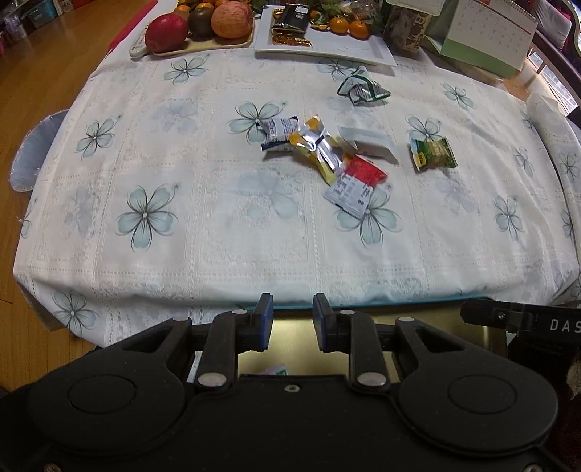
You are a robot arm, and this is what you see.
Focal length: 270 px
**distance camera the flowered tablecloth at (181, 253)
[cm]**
about 27 centimetres

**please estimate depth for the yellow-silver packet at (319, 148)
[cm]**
about 29 centimetres

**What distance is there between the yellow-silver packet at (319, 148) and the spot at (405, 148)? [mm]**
about 136 millimetres

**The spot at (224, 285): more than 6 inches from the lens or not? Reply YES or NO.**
YES

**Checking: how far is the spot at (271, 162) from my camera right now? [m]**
about 0.31 metres

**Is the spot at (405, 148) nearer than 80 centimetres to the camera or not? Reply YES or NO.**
YES

